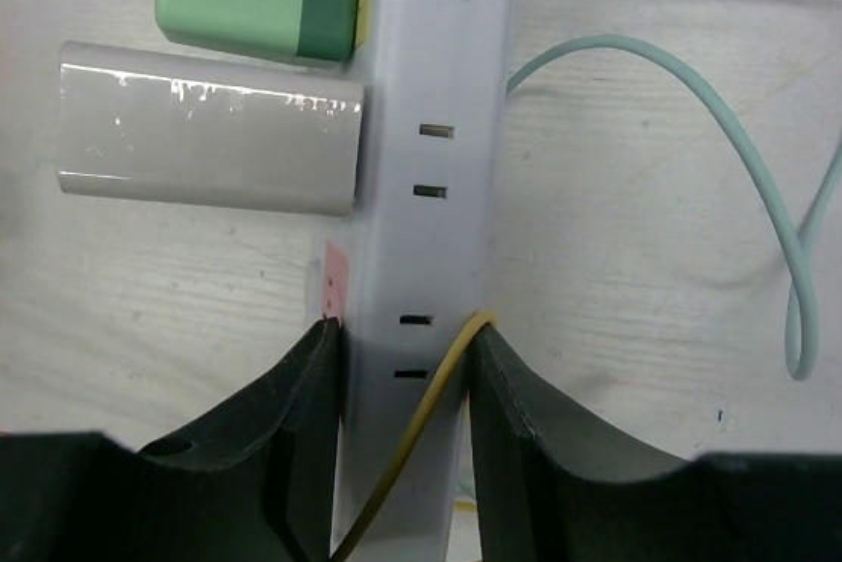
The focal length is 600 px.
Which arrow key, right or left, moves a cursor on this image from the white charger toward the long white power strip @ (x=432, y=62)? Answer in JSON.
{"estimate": "right"}
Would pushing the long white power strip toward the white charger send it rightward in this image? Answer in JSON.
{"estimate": "no"}
